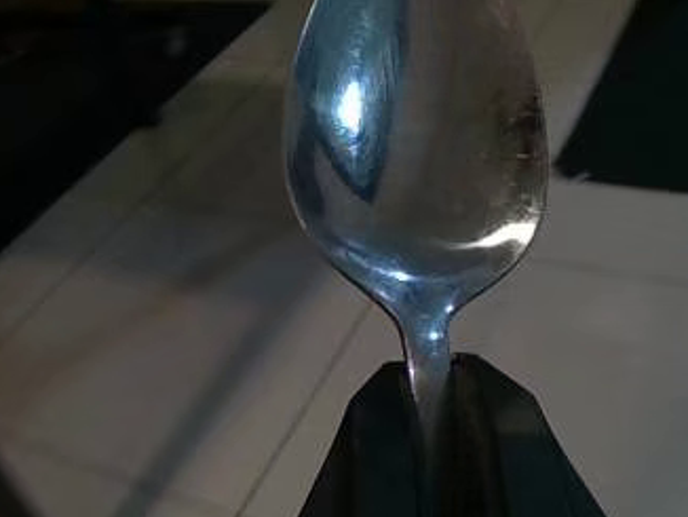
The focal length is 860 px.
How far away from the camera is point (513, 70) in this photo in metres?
0.13

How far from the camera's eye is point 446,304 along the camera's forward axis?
0.393 feet

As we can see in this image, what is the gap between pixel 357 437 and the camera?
85 mm

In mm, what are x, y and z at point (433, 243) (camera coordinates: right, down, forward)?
(12, -2, 118)

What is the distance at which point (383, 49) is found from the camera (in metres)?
0.12

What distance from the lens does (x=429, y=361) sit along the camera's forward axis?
0.333 ft

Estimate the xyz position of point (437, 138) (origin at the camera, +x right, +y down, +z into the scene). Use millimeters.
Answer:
(13, -17, 119)

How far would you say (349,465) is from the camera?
0.08m

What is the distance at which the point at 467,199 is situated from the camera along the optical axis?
0.12 metres

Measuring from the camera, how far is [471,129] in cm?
12.1

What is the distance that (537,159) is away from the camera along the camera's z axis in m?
0.13

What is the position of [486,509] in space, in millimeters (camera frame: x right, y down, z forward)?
(13, 22, 76)
